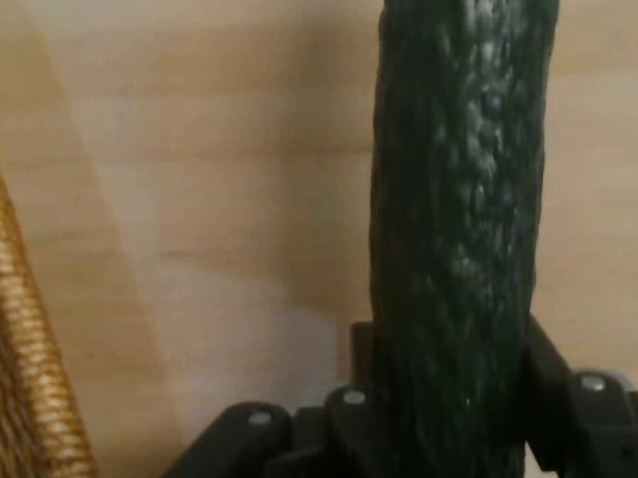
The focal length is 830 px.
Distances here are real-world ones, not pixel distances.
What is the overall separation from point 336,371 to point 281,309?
0.083 feet

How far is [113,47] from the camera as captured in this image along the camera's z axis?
277 mm

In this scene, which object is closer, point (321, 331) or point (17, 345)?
point (17, 345)

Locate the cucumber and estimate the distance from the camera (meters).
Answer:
(465,172), 0.148 meters

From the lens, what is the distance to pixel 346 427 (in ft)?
0.411

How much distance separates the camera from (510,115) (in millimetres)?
148

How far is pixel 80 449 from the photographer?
0.180m

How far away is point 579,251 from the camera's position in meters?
0.265

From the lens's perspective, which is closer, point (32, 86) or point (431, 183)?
point (431, 183)

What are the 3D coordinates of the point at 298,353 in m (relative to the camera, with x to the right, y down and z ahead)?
(-0.006, 0.035, 0.255)

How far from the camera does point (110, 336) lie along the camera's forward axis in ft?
0.837

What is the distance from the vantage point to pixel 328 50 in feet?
0.917

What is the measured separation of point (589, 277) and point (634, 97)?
0.206 ft

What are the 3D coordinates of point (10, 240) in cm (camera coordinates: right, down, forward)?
(-7.1, 0.0, 18.9)

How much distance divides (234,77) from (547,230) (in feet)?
0.369

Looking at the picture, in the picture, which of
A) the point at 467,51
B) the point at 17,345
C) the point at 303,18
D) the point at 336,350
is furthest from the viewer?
the point at 303,18

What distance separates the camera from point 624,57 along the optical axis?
279 millimetres

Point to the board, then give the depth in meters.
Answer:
(223, 172), 0.268 meters

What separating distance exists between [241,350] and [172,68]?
97mm
